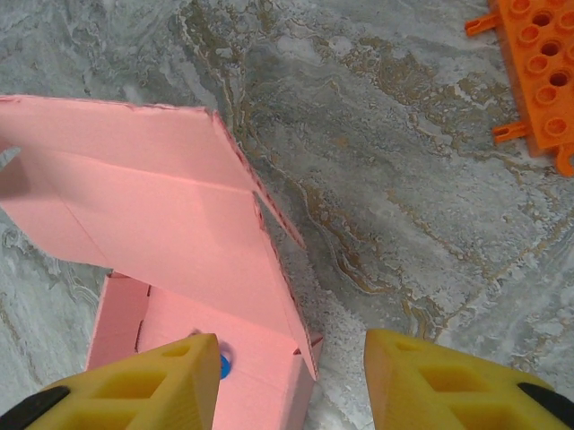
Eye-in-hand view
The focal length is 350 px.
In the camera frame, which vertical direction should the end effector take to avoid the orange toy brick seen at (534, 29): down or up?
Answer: Down.
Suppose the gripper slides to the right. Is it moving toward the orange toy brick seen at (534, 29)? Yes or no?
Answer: Yes.
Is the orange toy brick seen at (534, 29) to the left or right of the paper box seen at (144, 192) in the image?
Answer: Right.
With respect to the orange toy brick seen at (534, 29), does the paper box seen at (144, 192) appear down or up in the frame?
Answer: Down.
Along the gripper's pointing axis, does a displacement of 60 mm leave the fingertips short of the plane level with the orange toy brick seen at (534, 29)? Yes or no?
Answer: Yes.
